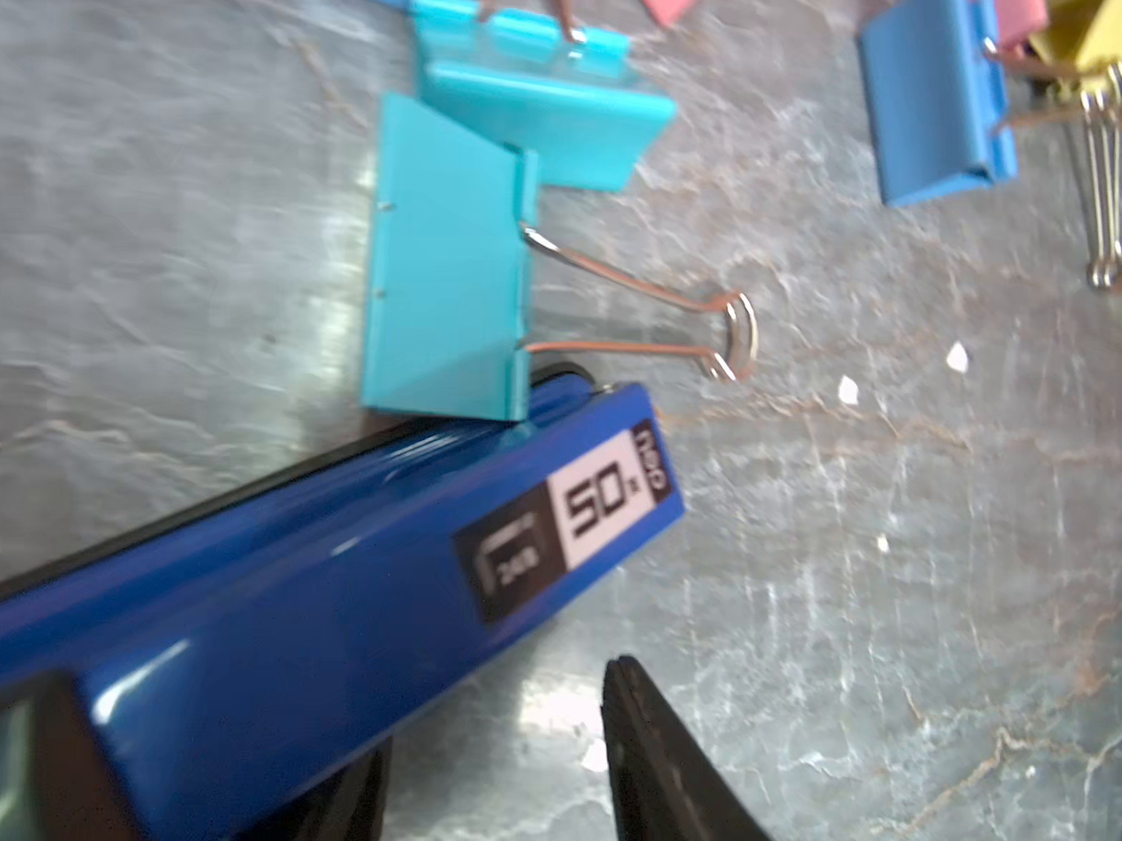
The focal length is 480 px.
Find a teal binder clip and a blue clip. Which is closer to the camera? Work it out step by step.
Teal binder clip: at (554, 96), depth ~ 9.5 cm
Blue clip: at (934, 84), depth ~ 13.1 cm
Depths: 9.5 < 13.1
Closer: teal binder clip
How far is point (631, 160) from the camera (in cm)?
11.1
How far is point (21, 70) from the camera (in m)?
0.086
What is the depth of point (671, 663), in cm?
12.0
